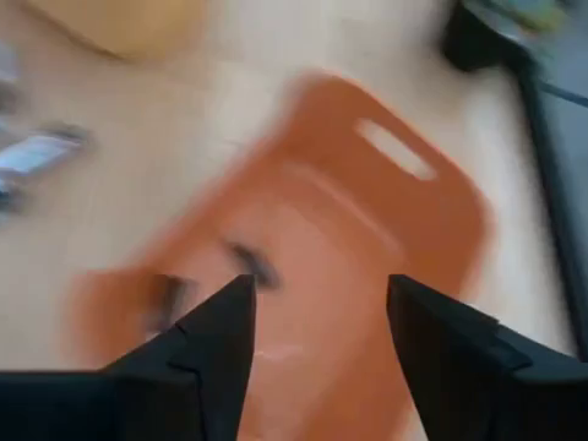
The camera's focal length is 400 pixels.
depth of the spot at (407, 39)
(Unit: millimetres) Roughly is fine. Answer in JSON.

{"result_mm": 392}

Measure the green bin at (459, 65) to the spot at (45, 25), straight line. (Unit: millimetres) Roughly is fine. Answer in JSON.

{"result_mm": null}

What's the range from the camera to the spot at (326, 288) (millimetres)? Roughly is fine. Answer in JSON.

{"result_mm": 258}

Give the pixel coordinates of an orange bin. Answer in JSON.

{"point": [308, 245]}

